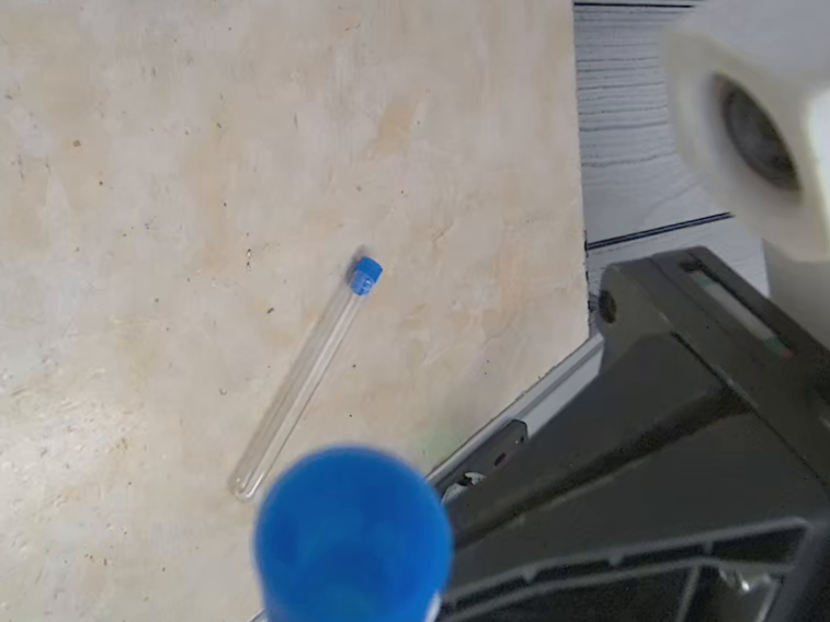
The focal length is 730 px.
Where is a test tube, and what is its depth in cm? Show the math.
Position in the image: (329, 332)
Opposite edges: (237, 497), (371, 257)
Apparent size = sqrt((371 - 237)^2 + (497 - 257)^2) = 275 px
Actual size: about 16.0 cm
Distance from the camera = focal length * actual size / apparent size = 730 * 16.0 / 275 = 42.5 cm
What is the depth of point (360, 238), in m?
0.479
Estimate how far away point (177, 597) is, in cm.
40.5
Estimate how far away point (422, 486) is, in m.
0.070
